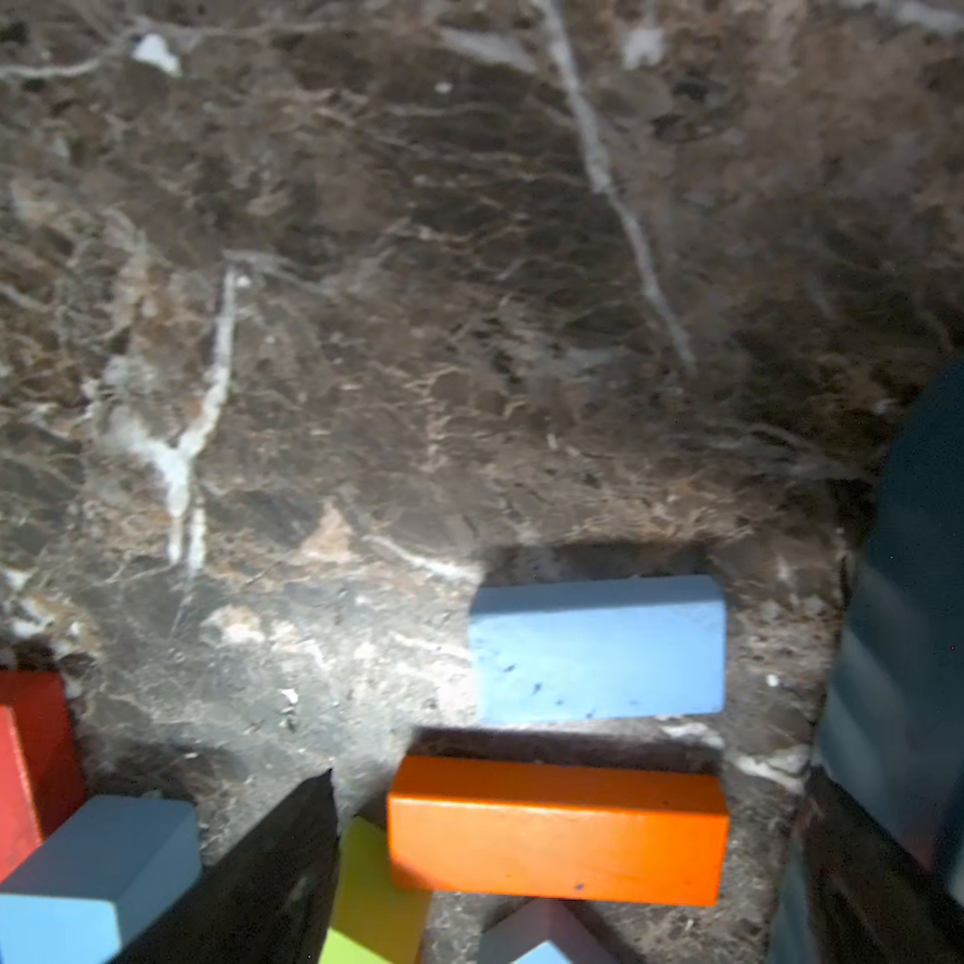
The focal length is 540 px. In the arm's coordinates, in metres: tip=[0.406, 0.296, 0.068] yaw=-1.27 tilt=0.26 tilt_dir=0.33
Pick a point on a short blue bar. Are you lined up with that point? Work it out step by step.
Short blue bar: at (598, 651)
Going straight down, the gripper lands at: (567, 688)
Gap right in the picture: about 0.007 m
Gap up in the picture: about 0.009 m
Picture right, in the arm's axes = (cos(yaw), sin(yaw)) = (cos(-1.27), sin(-1.27)) = (0.296, -0.955)
Picture up, in the arm's axes = (-sin(yaw), cos(yaw)) = (0.955, 0.296)
Move = gap right * picture right + gap up * picture up = 0.007 * (0.296, -0.955) + 0.009 * (0.955, 0.296) = (0.011, -0.004) m
New position = tip + move = (0.406, 0.296) + (0.011, -0.004) = (0.417, 0.292) m
Distance to move = sqrt(0.011^2 + (-0.004)^2) = 0.012 m
Lined up (within 0.02 m)? 0.012 < 0.02, so yes
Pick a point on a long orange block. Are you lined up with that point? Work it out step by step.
Long orange block: at (555, 831)
Going straight down, the gripper lands at: (567, 688)
Gap right in the picture: about -0.003 m
Gap up in the picture: about -0.040 m
Picture right, in the arm's axes = (cos(yaw), sin(yaw)) = (cos(-1.27), sin(-1.27)) = (0.296, -0.955)
Picture up, in the arm's axes = (-sin(yaw), cos(yaw)) = (0.955, 0.296)
Move = gap right * picture right + gap up * picture up = -0.003 * (0.296, -0.955) + (-0.040) * (0.955, 0.296) = (-0.039, -0.009) m
New position = tip + move = (0.406, 0.296) + (-0.039, -0.009) = (0.367, 0.287) m
Distance to move = sqrt((-0.039)^2 + (-0.009)^2) = 0.040 m
Lined up (within 0.02 m)? 0.040 >= 0.02, so no
